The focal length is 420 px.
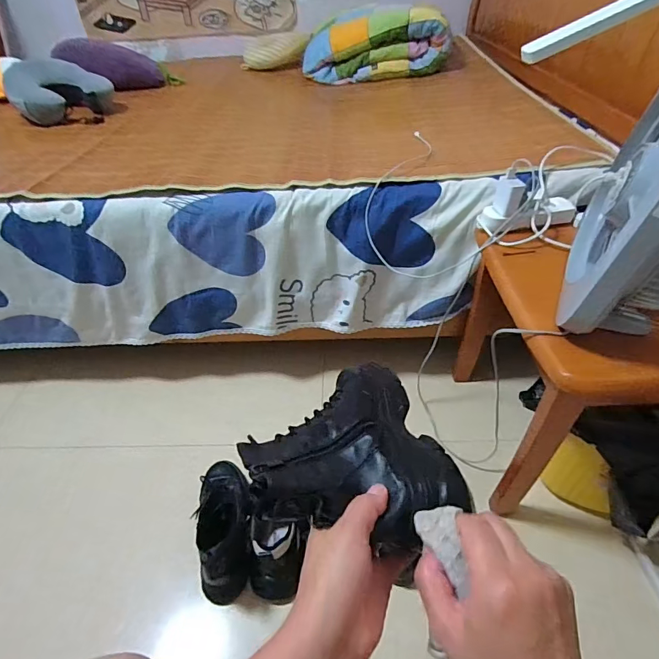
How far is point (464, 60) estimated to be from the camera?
1.587 meters

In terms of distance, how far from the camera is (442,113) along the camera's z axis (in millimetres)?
1226

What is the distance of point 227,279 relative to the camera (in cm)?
93.7

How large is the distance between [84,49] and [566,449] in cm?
184.8

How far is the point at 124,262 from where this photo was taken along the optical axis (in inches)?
35.20

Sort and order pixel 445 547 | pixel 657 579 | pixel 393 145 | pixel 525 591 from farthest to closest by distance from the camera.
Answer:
pixel 393 145
pixel 657 579
pixel 445 547
pixel 525 591

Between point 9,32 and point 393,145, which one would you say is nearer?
point 393,145

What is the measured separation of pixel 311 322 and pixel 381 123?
0.645 m

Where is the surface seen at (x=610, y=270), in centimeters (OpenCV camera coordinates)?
(31.4, -6.6, 47.0)

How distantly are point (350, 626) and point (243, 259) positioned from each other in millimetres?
754

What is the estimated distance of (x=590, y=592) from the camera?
2.489 ft

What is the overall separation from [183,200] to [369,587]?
2.623ft

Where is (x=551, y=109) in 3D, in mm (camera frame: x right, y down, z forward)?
(580, -573, 1097)

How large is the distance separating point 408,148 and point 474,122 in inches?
10.83

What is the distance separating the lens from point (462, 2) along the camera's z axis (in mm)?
1713

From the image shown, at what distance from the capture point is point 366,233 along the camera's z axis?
858 millimetres

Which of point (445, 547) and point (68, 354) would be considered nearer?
point (445, 547)

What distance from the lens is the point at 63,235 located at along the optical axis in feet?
2.865

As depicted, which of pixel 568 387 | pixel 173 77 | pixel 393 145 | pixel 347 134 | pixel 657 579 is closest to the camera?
pixel 568 387

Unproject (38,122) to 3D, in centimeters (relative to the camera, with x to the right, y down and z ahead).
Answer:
(-84.7, -60.3, 122.6)

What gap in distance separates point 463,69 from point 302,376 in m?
1.272

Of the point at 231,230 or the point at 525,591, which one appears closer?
the point at 525,591

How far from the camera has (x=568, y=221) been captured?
2.600 feet
